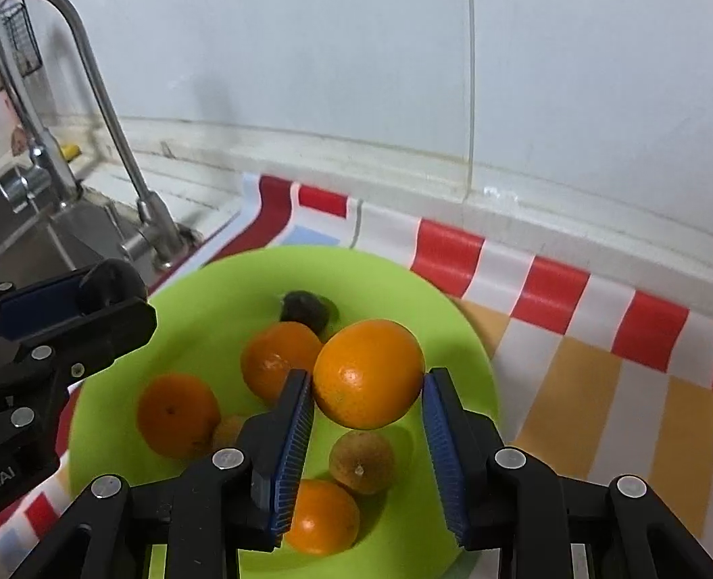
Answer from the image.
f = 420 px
Q: I'm trying to figure out how much farther back point [355, 39] is than point [398, 457]. Any idea? Report lengths in centimeters. Use a full sentence.
A: In this image, point [355, 39] is behind point [398, 457] by roughly 4.0cm.
Q: ok so point [609, 500] and point [545, 336], which one is further away from the camera in this shot
Use a full sentence.
A: Seen from the camera, of point [609, 500] and point [545, 336] the further one is point [545, 336].
Q: Could you estimate how far point [686, 290] is from the camera? Report lengths in centimeters. Use a full sentence.
A: The estimated depth of point [686, 290] from the camera is 17.9cm.
